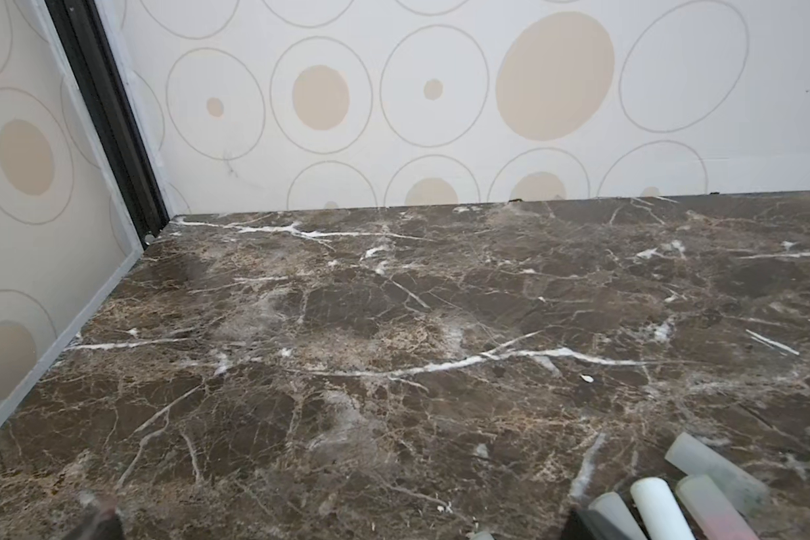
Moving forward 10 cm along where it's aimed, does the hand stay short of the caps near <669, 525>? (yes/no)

no

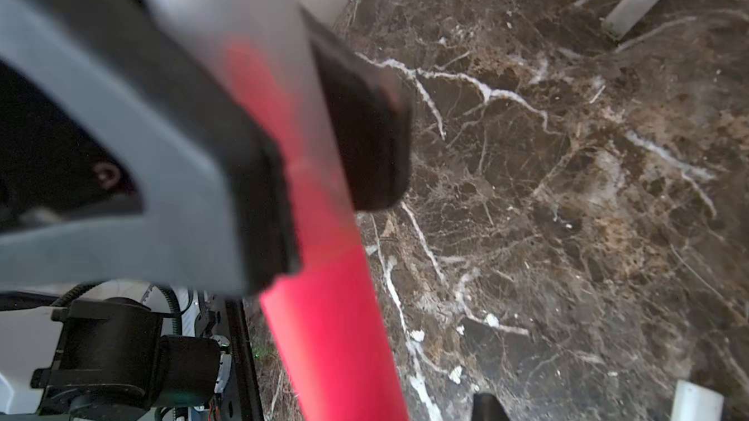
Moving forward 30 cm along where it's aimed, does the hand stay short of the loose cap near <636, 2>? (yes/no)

no

